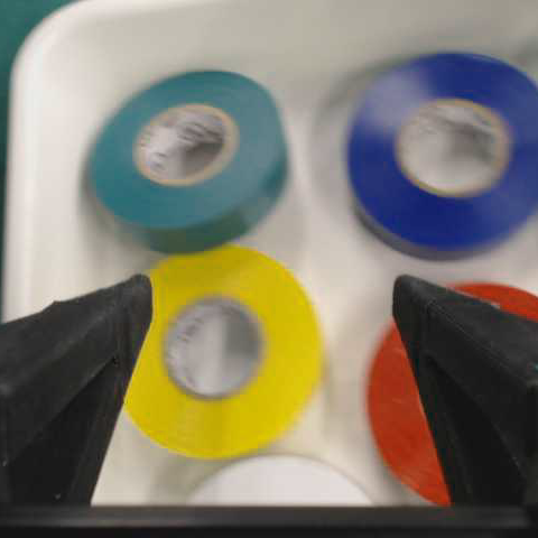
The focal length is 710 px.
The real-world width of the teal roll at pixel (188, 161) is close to 0.068 metres.
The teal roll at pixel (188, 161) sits 0.253 metres from the camera.
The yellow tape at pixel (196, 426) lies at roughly 0.237 metres from the camera.
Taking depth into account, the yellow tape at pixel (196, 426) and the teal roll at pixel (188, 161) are 0.092 metres apart.
